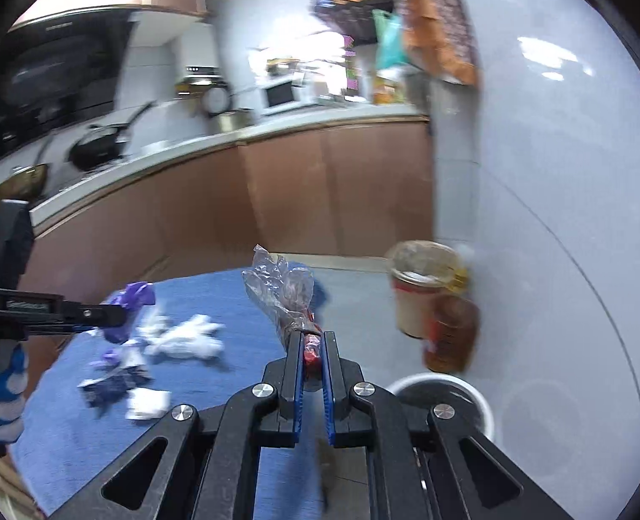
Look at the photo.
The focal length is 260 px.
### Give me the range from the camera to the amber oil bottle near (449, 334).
The depth at the amber oil bottle near (449, 334) is 65.3 centimetres.

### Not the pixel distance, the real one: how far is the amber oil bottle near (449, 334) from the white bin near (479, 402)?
In the real scene, the amber oil bottle near (449, 334) and the white bin near (479, 402) are separated by 28.1 centimetres, point to point.

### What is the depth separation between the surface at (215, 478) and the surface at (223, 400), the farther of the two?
The range offset of the surface at (223, 400) beyond the surface at (215, 478) is 23.1 centimetres.

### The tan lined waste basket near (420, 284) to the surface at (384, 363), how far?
As the crow flies, the tan lined waste basket near (420, 284) to the surface at (384, 363) is 30.2 centimetres.

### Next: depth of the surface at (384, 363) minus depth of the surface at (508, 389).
Behind the surface at (508, 389), at a greater camera distance, sits the surface at (384, 363), by 49.0 centimetres.

